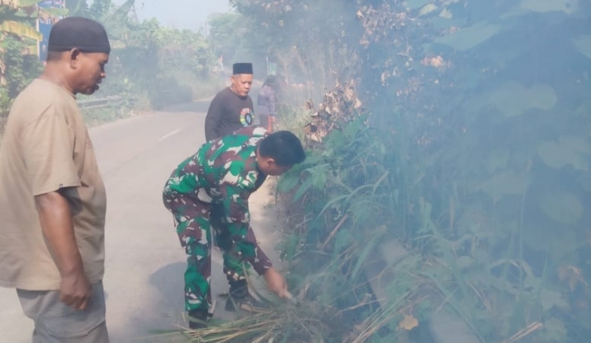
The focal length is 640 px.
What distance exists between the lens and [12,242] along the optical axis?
249cm

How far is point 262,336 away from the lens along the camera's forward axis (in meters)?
3.81

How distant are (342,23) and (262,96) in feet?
6.47

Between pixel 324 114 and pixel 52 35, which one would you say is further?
pixel 324 114

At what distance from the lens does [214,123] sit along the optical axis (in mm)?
6293

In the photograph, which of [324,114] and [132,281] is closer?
[132,281]

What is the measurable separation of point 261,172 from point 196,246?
75 centimetres

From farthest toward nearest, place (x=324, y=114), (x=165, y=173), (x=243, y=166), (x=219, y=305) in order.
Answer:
(x=165, y=173) → (x=324, y=114) → (x=219, y=305) → (x=243, y=166)

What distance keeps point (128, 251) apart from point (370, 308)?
10.8 feet

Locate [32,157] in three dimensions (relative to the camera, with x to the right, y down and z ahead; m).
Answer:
(-0.95, -0.05, 2.32)

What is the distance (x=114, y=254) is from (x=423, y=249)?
3.46 meters

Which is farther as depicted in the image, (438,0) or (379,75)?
(379,75)

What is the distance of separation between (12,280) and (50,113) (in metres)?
0.69

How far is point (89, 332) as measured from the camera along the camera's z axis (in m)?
2.58

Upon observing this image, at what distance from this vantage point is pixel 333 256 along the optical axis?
4.39 m

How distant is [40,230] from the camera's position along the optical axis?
2475mm

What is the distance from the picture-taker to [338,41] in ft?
38.6

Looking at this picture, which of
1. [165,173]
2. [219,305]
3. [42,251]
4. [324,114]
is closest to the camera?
[42,251]

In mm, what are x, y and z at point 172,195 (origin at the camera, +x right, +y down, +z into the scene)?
(-834, 164, 4332)

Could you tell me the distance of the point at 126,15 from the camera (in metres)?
26.7

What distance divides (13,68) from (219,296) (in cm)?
1398

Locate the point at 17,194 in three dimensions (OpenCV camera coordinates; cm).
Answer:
(-107, 9, 246)

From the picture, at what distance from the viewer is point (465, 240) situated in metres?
3.70
